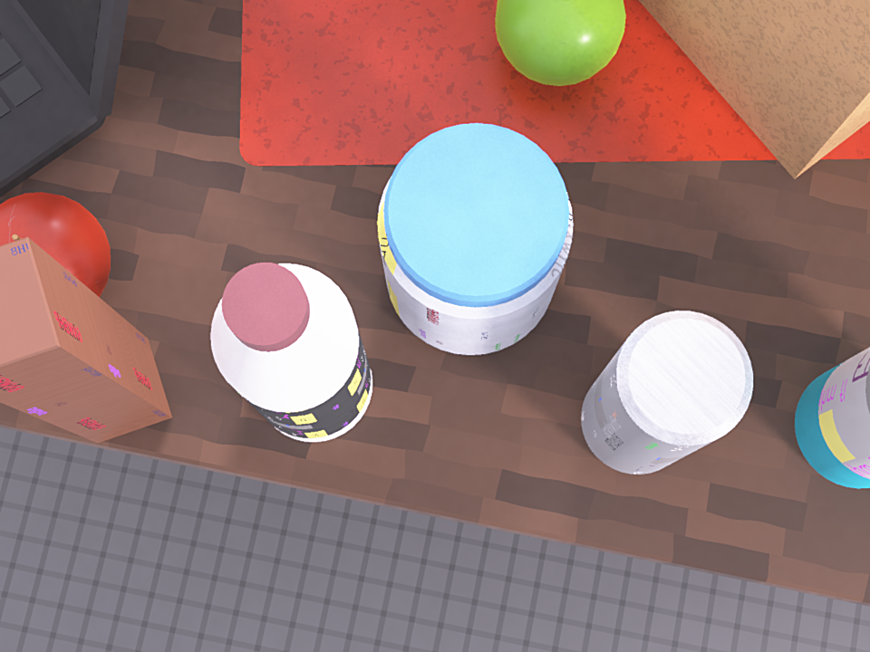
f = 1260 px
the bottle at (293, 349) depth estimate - 465 mm
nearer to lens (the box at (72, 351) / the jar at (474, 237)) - The box
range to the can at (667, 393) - 484 mm
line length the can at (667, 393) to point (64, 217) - 289 mm
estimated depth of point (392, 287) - 569 mm
